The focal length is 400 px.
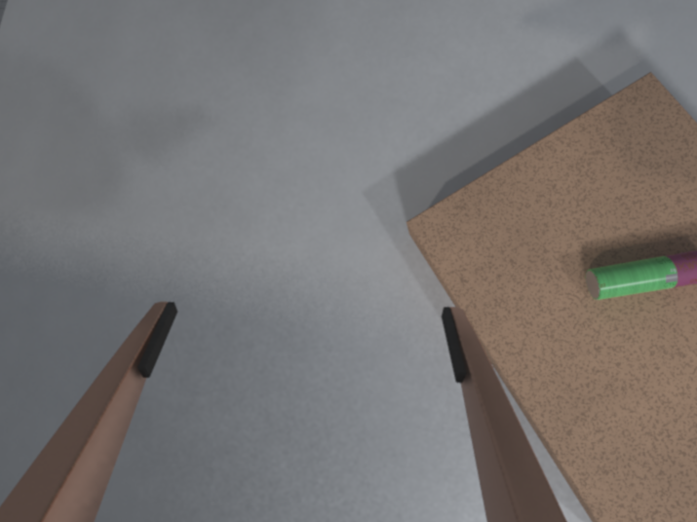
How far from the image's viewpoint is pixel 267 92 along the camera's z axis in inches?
13.99

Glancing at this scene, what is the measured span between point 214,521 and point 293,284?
0.623 feet

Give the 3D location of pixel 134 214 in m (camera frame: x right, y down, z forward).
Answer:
(-0.194, -0.042, 0.364)

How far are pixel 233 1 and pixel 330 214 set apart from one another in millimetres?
231

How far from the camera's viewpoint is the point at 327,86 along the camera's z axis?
34.4cm

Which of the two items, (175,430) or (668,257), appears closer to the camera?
(668,257)

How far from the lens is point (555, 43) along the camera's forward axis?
31.0 cm

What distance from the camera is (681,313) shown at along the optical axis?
9.10 inches

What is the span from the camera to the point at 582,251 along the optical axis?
0.247 meters

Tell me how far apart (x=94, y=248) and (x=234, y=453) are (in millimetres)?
222

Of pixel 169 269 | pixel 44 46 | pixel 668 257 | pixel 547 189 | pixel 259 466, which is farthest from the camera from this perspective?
pixel 44 46

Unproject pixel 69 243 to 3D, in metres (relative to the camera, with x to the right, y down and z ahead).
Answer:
(-0.258, -0.016, 0.374)

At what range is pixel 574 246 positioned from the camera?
248 mm

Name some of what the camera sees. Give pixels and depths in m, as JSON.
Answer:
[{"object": "box", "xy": [546, 316], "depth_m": 0.245}, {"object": "battery", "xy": [644, 276], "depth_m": 0.222}]

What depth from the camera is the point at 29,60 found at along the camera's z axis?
418 mm

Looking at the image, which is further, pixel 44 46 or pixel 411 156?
pixel 44 46

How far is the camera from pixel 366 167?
0.326 metres

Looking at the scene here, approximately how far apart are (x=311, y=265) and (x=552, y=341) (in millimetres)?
178
